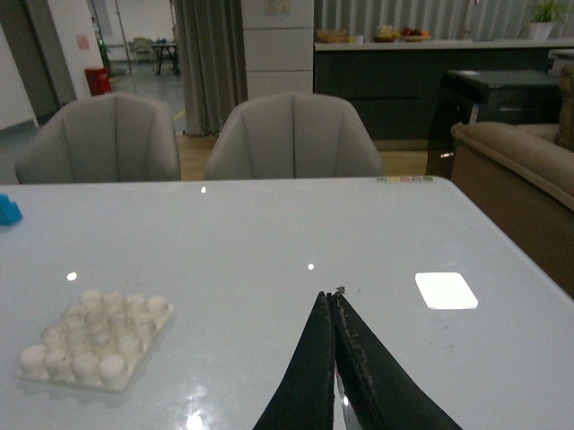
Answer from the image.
### Depth of the spot at (128, 372) minus depth of the spot at (349, 411)? Report lengths in meters.
approximately 0.305 meters

### Find the depth of the spot at (137, 322). Report lengths in meters.
approximately 0.431 meters

### How far is it from the spot at (128, 372) over to the spot at (349, 411)? Report lengths in meters.
approximately 0.378 meters

### Find the real distance, not the image one, between the spot at (518, 366) and the spot at (500, 357). Report lengths in meters.
approximately 0.019 meters

